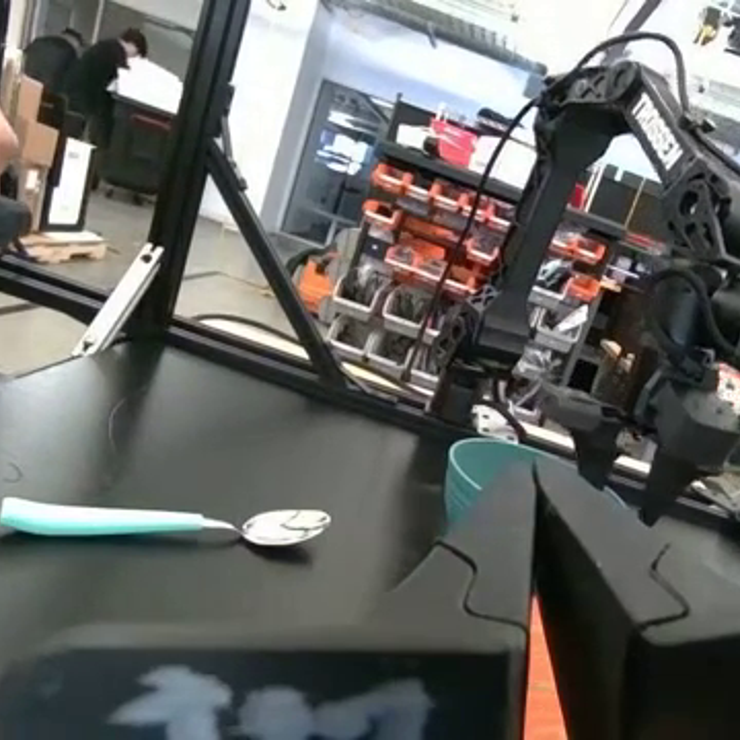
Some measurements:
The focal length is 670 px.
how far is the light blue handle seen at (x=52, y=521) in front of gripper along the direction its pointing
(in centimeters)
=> 22.7
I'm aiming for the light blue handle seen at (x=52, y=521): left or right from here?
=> left
